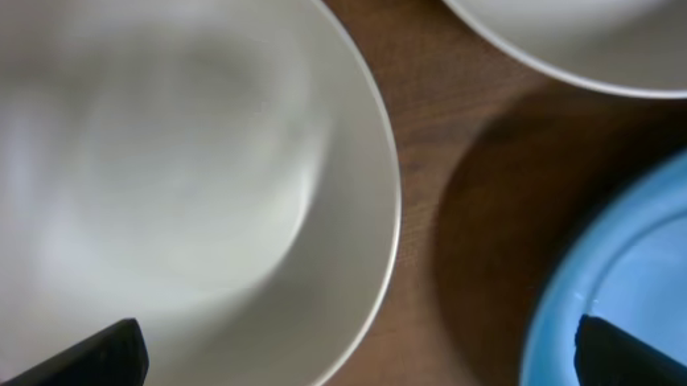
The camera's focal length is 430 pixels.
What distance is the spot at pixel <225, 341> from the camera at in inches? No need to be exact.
In camera coordinates, the spot at pixel <225, 341> has a depth of 8 inches.

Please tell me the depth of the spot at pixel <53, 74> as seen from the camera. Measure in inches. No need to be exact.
The scene depth at the spot at pixel <53, 74> is 8 inches.

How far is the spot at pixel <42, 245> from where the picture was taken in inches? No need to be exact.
The picture puts the spot at pixel <42, 245> at a depth of 8 inches.

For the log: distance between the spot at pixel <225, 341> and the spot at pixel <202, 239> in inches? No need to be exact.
Taking depth into account, the spot at pixel <225, 341> and the spot at pixel <202, 239> are 2 inches apart.

